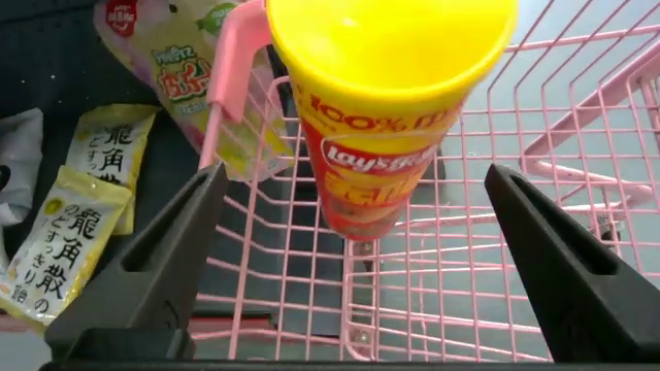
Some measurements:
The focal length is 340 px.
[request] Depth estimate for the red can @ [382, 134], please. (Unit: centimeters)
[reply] 10.7
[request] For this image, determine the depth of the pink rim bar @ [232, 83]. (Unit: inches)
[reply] 8.6
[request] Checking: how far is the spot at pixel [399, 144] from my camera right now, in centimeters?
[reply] 11.4
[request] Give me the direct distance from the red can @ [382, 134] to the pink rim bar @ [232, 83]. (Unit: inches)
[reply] 5.7
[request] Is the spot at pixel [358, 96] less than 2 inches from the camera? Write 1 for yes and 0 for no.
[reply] 0
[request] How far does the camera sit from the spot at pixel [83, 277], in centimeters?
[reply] 40.9
